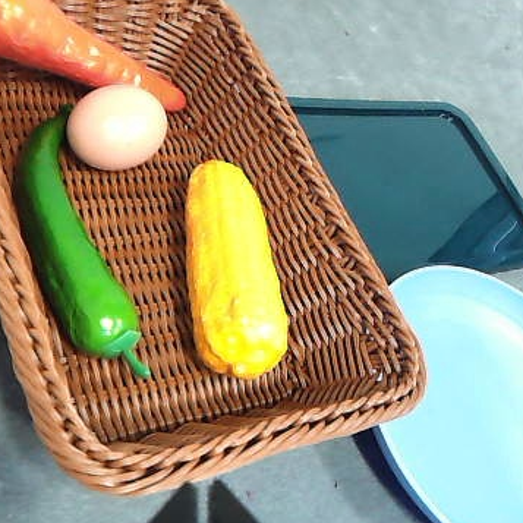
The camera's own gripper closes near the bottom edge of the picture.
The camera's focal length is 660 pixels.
[request] What distance along the pointing axis separates the jaws from the corn? Reply in plain English.
[reply] Roughly 18.5cm ahead of the tips.
[request] Determine the left-right offset of the corn from the fingertips. Reply in plain English.
[reply] For the corn: 1.6cm to the right.
[request] How far off are the gripper fingertips from the plate at pixel 513,451? Reply in plain English.
[reply] 35.6cm, roughly.
